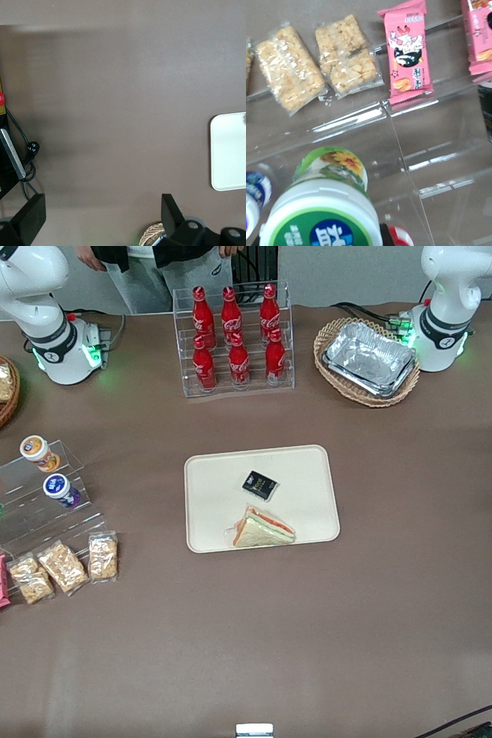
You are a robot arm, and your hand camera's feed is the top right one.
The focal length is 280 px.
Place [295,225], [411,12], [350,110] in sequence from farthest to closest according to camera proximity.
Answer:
[350,110] → [411,12] → [295,225]

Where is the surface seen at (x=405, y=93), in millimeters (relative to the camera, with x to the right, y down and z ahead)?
(47, -38, 368)

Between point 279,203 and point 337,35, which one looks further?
point 337,35

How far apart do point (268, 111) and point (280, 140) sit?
50 millimetres

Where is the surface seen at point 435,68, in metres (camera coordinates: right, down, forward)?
(0.097, -0.079, 0.422)

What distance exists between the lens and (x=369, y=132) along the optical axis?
0.432 meters

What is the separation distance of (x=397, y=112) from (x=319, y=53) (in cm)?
14.3

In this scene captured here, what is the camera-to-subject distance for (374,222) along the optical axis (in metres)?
0.121

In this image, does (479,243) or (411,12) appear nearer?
(411,12)

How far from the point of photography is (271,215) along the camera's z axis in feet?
0.382

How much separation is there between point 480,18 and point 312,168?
292mm

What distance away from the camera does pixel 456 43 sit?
0.418 metres

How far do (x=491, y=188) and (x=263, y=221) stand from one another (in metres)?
0.353

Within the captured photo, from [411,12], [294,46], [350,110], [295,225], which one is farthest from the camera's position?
[350,110]

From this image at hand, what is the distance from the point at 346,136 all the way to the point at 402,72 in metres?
0.136

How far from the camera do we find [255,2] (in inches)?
15.50

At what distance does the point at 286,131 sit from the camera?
1.391ft

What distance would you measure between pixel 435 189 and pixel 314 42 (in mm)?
294

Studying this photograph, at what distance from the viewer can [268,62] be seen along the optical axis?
382 mm

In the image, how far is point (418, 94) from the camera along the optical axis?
14.63 inches

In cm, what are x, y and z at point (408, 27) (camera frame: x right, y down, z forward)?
(4.7, -11.5, 34.8)

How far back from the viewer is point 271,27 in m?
0.400

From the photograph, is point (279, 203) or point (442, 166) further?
point (442, 166)
